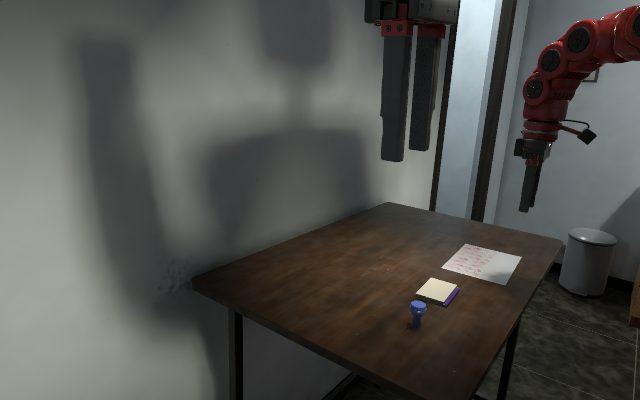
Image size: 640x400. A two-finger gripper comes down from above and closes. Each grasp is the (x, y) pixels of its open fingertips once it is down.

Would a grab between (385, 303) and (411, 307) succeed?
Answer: No

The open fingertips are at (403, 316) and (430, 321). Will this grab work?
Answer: Yes

